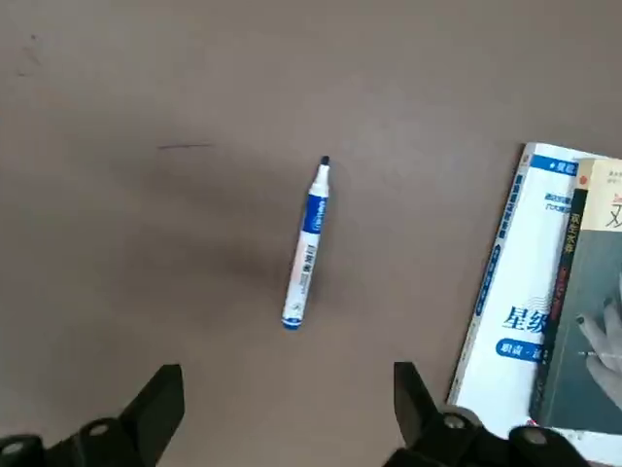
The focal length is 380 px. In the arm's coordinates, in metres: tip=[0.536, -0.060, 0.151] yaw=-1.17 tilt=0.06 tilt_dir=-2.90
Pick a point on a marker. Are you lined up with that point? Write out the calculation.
Marker: at (307, 243)
Going straight down, the gripper lands at: (303, 276)
Error right in the image ≈ 0.003 m
Error up in the image ≈ 0.026 m
Image right, in the arm's axes = (cos(yaw), sin(yaw)) = (cos(-1.17), sin(-1.17)) = (0.390, -0.921)
Image up, in the arm's axes = (-sin(yaw), cos(yaw)) = (0.921, 0.390)
Move = error right × image right + error up × image up = 0.003 × (0.390, -0.921) + 0.026 × (0.921, 0.390) = (0.025, 0.007) m
New position = tip + move = (0.536, -0.060) + (0.025, 0.007) = (0.561, -0.053) m
Distance to move = √(0.025² + 0.007²) = 0.026 m
Lined up (within 0.02 m)? 0.026 ≥ 0.02, so no
